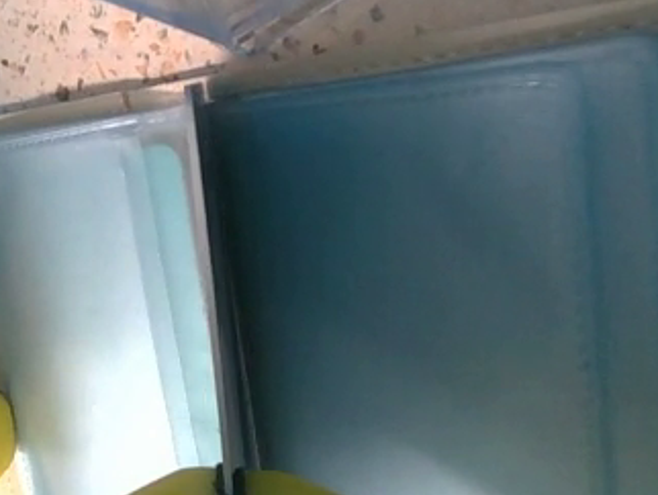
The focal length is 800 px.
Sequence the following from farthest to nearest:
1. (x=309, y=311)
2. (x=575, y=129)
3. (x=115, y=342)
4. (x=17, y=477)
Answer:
(x=17, y=477)
(x=115, y=342)
(x=309, y=311)
(x=575, y=129)

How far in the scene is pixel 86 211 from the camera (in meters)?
0.136

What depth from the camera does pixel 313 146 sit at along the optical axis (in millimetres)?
114

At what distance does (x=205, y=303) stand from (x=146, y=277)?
0.016 metres

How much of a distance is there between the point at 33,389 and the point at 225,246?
0.203 ft

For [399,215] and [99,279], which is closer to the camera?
[399,215]

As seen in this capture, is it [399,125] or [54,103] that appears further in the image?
[54,103]

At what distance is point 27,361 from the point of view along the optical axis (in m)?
0.156

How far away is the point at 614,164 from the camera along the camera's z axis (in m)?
0.095

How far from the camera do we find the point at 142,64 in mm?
134

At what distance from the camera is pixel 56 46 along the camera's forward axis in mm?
143

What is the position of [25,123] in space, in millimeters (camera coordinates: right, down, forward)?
(-59, -24, 150)

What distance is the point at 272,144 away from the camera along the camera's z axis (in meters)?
0.118

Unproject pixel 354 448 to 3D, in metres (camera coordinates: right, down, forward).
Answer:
(0.003, 0.030, 0.122)

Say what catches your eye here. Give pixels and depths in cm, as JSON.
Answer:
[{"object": "credit card", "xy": [219, 291], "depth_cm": 12.3}, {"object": "sleeves", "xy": [468, 311], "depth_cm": 10.7}]

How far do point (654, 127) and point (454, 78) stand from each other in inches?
0.92

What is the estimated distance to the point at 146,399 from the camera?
0.140m
